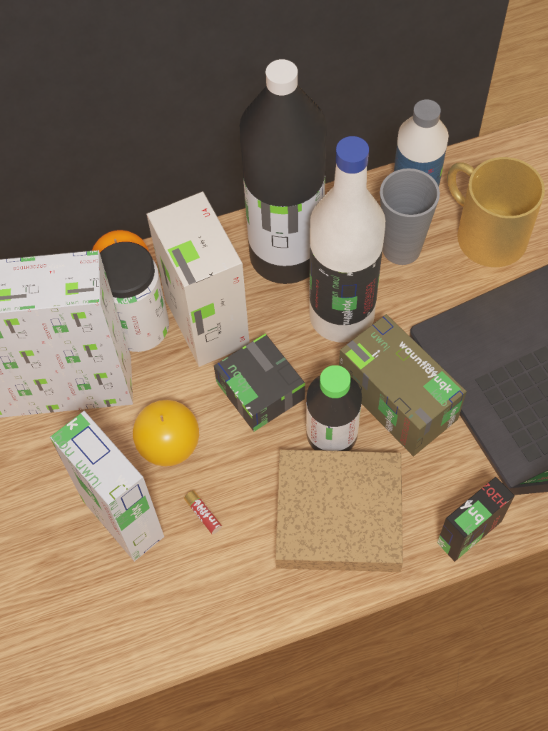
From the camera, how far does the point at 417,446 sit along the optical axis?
3.795ft

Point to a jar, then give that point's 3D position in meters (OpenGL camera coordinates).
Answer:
[136,294], at (-0.144, 0.074, -1.137)

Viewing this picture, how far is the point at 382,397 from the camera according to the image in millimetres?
1142

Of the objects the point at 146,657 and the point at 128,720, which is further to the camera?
the point at 128,720

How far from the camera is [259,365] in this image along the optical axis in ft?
3.88

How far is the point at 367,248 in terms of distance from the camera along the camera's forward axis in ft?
3.54

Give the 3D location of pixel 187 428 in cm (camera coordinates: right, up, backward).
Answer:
(-9.1, -6.6, -113.7)

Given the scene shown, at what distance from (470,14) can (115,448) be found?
95.2 cm

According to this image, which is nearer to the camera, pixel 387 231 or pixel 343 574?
pixel 343 574

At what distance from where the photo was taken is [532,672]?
6.255ft

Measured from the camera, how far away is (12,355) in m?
1.09

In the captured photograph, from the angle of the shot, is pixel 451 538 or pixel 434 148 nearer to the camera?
pixel 451 538

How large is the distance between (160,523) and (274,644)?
0.17 metres

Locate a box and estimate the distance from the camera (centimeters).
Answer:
(200, 278), 108.1 centimeters

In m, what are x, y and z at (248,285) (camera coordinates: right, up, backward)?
(-0.030, 0.094, -1.281)

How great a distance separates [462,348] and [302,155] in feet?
0.99

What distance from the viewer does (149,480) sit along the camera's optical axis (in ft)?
3.84

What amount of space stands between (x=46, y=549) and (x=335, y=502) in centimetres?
30.7

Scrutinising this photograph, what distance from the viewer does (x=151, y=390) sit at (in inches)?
48.07
